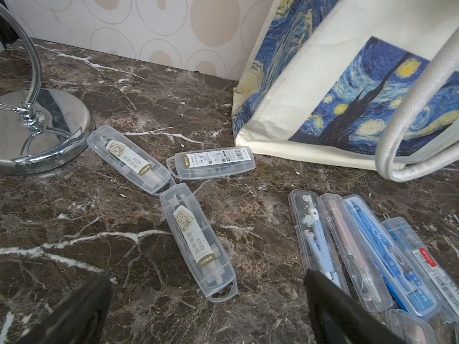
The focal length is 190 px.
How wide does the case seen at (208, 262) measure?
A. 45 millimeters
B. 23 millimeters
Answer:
A.
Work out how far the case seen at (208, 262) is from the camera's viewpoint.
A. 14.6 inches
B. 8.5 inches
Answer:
B.
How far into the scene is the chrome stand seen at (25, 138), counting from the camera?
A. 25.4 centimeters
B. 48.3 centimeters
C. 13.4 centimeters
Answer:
A.
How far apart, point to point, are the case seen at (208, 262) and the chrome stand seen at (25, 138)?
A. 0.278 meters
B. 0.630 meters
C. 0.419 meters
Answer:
A.
